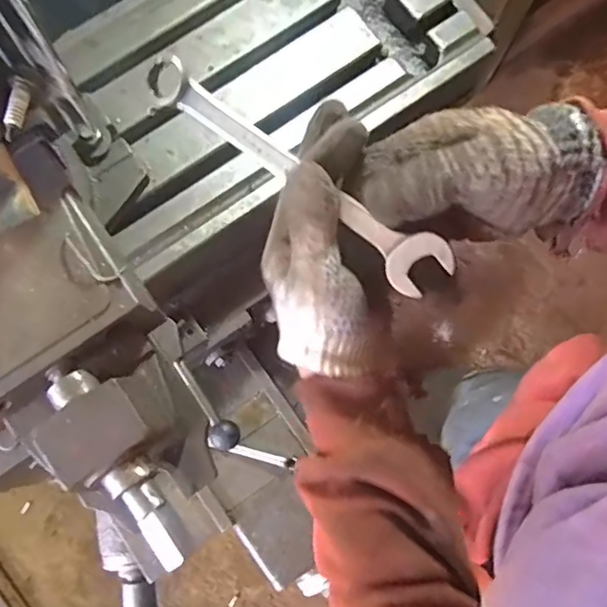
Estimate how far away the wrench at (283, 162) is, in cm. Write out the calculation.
Edges: (150, 68), (452, 276)
Physical size parallel to the image plane ≈ 22.1 cm
Size in the image = √((452 − 150)² + (276 − 68)²) = 367 px
Focal length ≈ 560 px
Distance from the camera = focal length × physical size ÷ size in the image = 560 × 22.1 ÷ 367 = 33.7 cm
